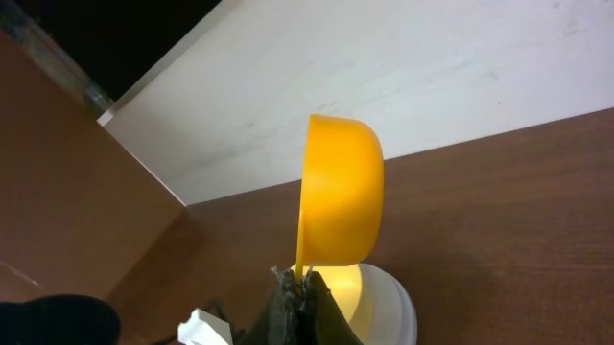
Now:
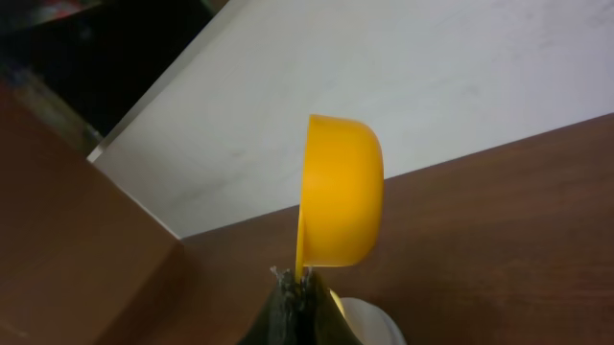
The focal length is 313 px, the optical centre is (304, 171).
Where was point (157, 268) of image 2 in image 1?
[163, 233]
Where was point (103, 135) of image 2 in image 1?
[113, 99]
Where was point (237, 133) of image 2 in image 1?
[251, 105]
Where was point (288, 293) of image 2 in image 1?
on the gripper
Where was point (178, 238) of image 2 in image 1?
[185, 204]
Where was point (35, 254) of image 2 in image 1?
[48, 212]
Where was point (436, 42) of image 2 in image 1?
[458, 27]
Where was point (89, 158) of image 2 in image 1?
[99, 121]
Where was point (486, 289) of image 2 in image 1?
[487, 261]
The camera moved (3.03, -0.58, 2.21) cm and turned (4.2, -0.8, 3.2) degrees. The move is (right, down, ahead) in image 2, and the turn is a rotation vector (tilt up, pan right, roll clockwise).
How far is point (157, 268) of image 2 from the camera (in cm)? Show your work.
Same point in image 1: (163, 233)
Lens distortion: small
Without the rotation = (163, 233) rotated by (-4.2, 0.8, -3.2) degrees = (170, 265)
Shift in x = 170 - 157 = 13 px
Pixels from centre = 170 - 304 = -134 px
Depth = (focal length * move right - pixels from centre * move ahead) / shift = (313 * 3.03 - (-134) * 2.21) / 13 = (948.39 - (-296.14)) / 13 = 1244.53 / 13 = 95.7 cm
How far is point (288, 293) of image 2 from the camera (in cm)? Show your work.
Same point in image 1: it moves with the camera, so can't triangulate
Depth: about 7.6 cm
